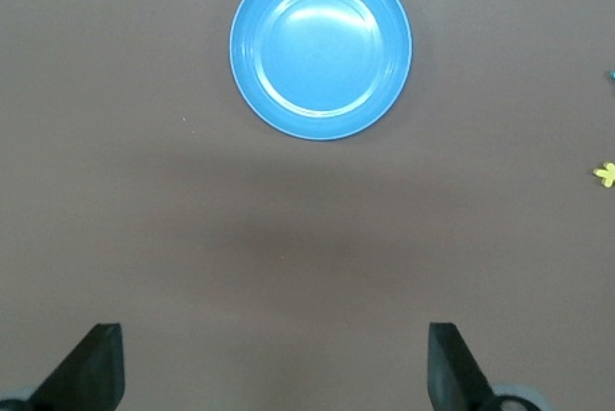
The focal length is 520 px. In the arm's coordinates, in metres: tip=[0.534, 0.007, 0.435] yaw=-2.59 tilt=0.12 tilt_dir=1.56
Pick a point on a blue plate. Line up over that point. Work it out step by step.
Blue plate: at (320, 44)
Spot straight below the gripper: (326, 121)
Offset right in the picture ≈ -0.006 m
Offset up in the picture ≈ 0.084 m
Picture right, in the arm's axes = (cos(yaw), sin(yaw)) = (cos(-2.59), sin(-2.59)) = (-0.852, -0.524)
Picture up, in the arm's axes = (-sin(yaw), cos(yaw)) = (0.524, -0.852)
Move = offset right · picture right + offset up · picture up = -0.006 · (-0.852, -0.524) + 0.084 · (0.524, -0.852) = (0.049, -0.068) m
Target = tip + move = (0.534, 0.007) + (0.049, -0.068) = (0.583, -0.061) m
Distance to move = √(0.049² + (-0.068)²) = 0.084 m
Lined up to begin with (within 0.02 m)? 0.084 ≥ 0.02, so no
